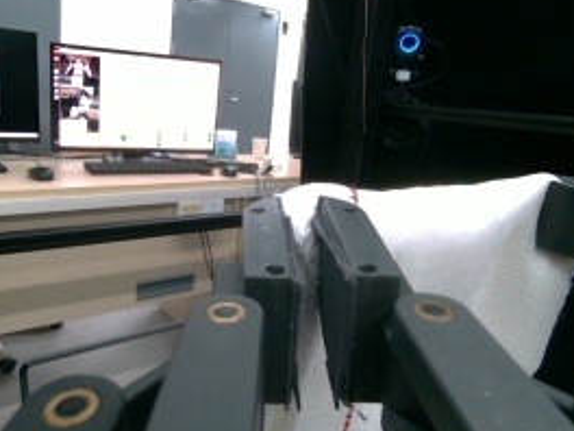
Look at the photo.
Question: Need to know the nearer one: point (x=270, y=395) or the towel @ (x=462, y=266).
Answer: Point (x=270, y=395)

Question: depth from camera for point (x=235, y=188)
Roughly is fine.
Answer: 1.6 m

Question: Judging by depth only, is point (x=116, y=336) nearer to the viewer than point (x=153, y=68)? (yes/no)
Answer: No

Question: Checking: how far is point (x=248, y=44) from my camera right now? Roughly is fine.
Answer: 5.1 m

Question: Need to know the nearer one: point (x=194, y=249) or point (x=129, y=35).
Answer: Point (x=194, y=249)

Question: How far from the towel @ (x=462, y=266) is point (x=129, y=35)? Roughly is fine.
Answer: 4.7 m

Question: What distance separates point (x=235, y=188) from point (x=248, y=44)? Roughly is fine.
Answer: 3.9 m

